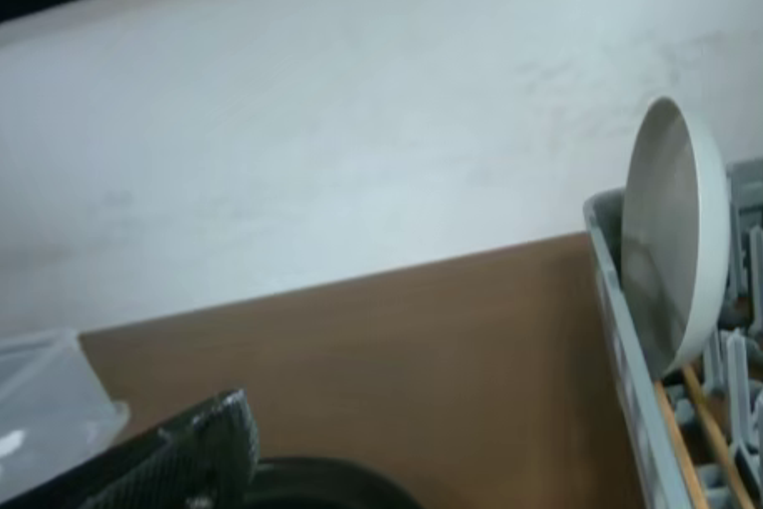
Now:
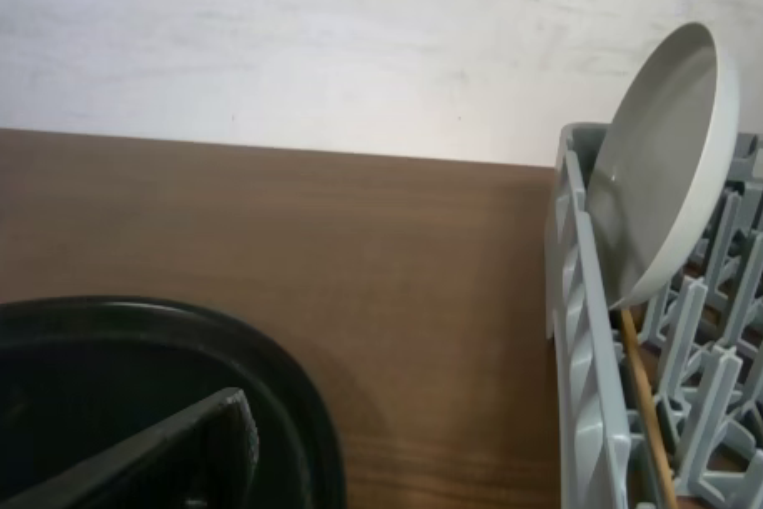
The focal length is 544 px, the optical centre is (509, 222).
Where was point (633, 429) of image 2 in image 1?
[717, 485]
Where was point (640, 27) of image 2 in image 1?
[631, 85]
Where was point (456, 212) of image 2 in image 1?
[511, 301]
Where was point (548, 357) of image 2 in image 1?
[625, 427]
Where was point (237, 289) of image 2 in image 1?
[337, 427]
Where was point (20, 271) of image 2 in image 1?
hidden
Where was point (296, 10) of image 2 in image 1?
[328, 161]
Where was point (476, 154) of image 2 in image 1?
[517, 238]
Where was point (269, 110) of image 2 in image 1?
[327, 250]
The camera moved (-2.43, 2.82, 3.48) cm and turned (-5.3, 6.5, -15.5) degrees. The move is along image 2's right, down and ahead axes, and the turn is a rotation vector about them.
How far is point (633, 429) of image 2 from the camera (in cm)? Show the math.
Match in image 1: (717, 485)
Lens distortion: small
Without the rotation = (717, 485) rotated by (5.3, -6.5, 15.5) degrees = (578, 454)
Shift in x = 578 - 633 = -55 px
Pixels from centre = 578 - 509 = 69 px
Depth = (focal length × move right - pixels from centre × move ahead) / shift = (544 × (-2.43) - 69 × 3.48) / (-55) = (-1321.92 - 240.12) / (-55) = -1562.04 / (-55) = 28.4 cm
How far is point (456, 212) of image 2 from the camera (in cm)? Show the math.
Match in image 1: (511, 301)
Lens distortion: small
Without the rotation = (511, 301) rotated by (5.3, -6.5, 15.5) degrees = (436, 240)
Shift in y = 240 - 212 = 28 px
Pixels from centre = 240 - 222 = 18 px
Depth = (focal length × move down - pixels from centre × move ahead) / shift = (544 × 2.82 - 18 × 3.48) / 28 = (1534.08 - 62.64) / 28 = 1471.44 / 28 = 52.6 cm
